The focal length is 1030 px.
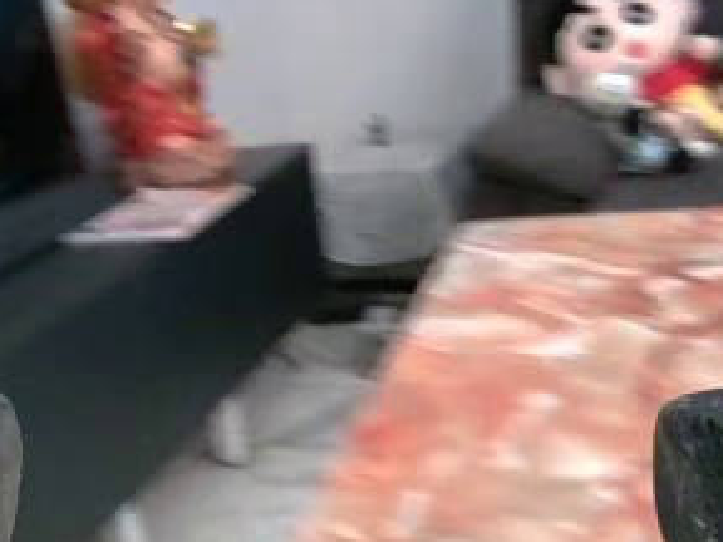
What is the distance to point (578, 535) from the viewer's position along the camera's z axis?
1.248 ft

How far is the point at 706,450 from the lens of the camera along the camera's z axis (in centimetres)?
9.2

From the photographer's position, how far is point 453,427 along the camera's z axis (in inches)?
18.57

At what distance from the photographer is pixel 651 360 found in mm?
518

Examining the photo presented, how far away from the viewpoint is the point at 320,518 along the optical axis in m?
0.41

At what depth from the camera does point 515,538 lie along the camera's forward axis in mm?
382

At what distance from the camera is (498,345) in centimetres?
56.4

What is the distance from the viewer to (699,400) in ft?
0.32

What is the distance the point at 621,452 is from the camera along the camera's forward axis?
17.04 inches
